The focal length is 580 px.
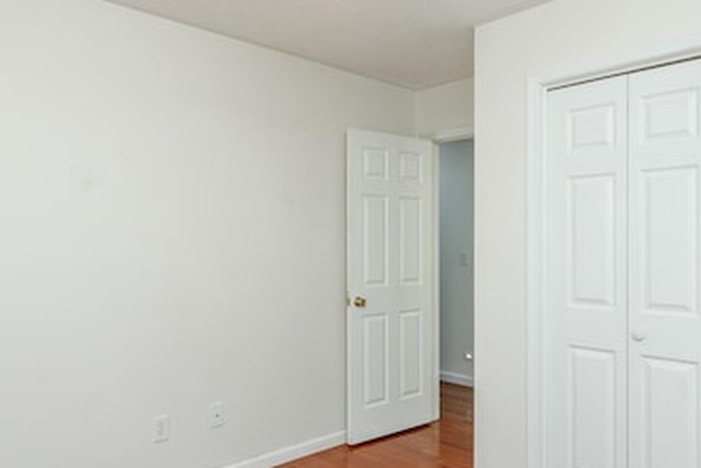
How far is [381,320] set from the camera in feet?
12.8

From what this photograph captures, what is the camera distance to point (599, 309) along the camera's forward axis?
8.71ft

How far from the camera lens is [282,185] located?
3524mm

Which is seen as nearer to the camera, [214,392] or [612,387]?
[612,387]

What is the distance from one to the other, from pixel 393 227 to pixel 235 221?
1180 mm

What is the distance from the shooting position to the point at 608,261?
8.63 feet

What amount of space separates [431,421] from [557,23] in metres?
2.78

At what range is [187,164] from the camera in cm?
311

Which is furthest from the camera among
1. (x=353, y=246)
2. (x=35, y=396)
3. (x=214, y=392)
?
(x=353, y=246)

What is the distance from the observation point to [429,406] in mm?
4199

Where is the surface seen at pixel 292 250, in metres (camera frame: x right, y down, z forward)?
(-0.36, 0.11, 3.56)

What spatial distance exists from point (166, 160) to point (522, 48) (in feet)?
6.18

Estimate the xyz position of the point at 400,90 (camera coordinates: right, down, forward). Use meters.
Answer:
(0.36, -1.03, 4.26)

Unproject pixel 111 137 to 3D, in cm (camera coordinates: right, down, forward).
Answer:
(-115, -46, 283)

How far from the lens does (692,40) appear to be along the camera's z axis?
238 centimetres

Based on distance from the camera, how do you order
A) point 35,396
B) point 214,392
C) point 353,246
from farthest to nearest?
point 353,246
point 214,392
point 35,396

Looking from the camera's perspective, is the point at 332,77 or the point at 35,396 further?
the point at 332,77

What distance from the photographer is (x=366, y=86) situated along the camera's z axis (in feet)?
13.2

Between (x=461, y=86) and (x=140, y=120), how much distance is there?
2193 mm

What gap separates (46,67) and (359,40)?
1.59m

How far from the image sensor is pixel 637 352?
8.27 ft

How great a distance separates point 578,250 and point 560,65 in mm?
871

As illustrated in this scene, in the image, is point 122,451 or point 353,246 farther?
point 353,246
